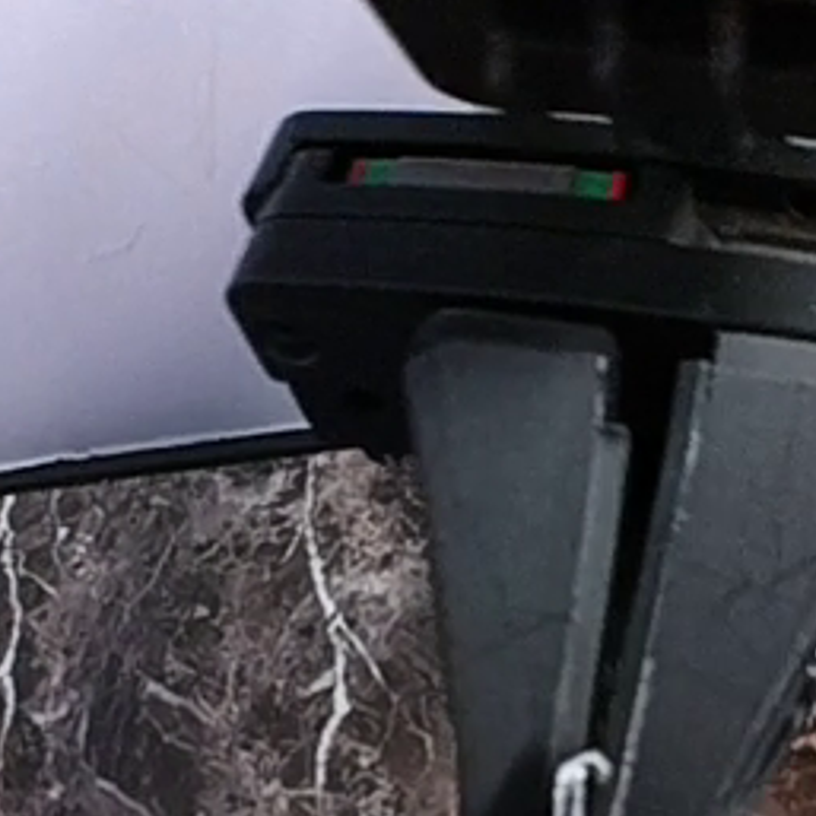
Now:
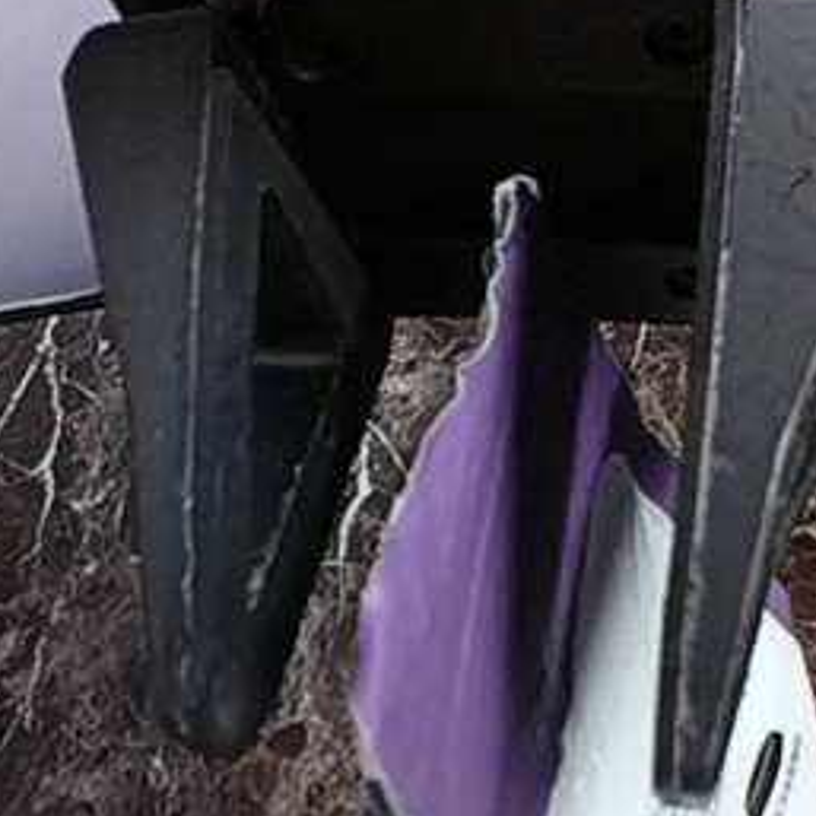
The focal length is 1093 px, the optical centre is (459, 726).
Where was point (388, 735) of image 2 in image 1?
moved
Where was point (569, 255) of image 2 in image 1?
moved
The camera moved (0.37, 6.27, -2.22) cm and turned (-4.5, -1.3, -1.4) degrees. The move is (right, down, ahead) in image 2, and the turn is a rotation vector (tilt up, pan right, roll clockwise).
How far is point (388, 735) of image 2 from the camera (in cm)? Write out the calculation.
In image 1: it moved, so can't triangulate
Depth by eye ~ 8.6 cm
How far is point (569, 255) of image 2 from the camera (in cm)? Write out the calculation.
In image 1: it moved, so can't triangulate
Depth by eye ~ 13.4 cm
